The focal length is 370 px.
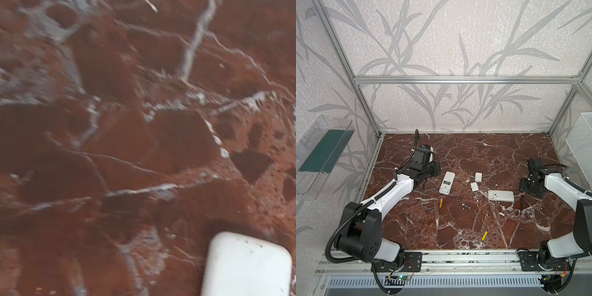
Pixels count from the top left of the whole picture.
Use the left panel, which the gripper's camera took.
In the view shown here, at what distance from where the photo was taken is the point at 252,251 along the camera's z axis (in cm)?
21.6

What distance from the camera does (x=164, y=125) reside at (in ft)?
0.83

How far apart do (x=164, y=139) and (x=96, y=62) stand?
0.211 feet

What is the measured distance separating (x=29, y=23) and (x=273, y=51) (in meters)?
0.17

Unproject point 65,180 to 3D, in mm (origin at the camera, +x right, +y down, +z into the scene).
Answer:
(-45, 19, 234)

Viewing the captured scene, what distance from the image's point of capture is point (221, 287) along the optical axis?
0.679 feet

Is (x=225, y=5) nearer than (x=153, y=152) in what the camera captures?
No

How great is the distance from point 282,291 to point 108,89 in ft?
0.53

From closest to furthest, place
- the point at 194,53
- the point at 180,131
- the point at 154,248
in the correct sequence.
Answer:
the point at 154,248 < the point at 180,131 < the point at 194,53

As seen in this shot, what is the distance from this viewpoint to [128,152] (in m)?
0.24

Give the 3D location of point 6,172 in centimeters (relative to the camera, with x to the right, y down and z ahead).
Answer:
(-7.6, 1.4, 23.2)

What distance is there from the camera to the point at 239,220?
0.785 feet

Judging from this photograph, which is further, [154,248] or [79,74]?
[79,74]

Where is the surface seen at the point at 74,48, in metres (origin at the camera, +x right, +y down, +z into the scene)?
(-0.043, -0.058, 0.262)

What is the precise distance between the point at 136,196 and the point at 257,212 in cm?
8.2

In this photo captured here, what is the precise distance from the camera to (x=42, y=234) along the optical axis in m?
0.22

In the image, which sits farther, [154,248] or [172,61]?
[172,61]

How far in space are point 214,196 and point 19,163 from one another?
117 millimetres

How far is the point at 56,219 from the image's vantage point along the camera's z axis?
0.23 metres

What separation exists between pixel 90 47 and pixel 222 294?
16.9cm

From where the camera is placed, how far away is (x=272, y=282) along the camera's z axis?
212mm

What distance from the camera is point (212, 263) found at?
0.702 feet

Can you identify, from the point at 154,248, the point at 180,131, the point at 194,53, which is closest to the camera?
the point at 154,248
